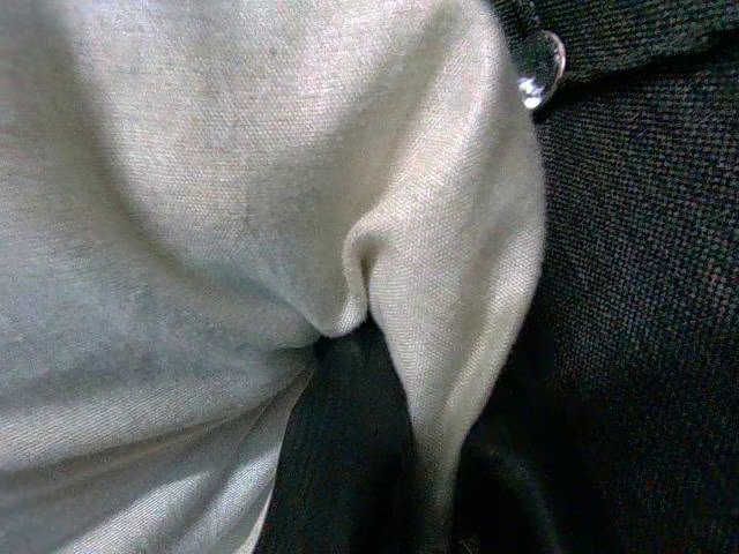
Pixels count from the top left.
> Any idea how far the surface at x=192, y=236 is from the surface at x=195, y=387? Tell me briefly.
~1 in
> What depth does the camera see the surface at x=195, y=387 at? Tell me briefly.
The depth is 3 in.
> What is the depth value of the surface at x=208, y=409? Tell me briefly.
3 in from the camera.
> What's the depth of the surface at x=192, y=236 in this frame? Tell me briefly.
Around 2 in.
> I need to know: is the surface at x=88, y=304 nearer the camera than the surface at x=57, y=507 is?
yes
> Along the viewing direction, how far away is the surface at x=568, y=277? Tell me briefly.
About 3 in.
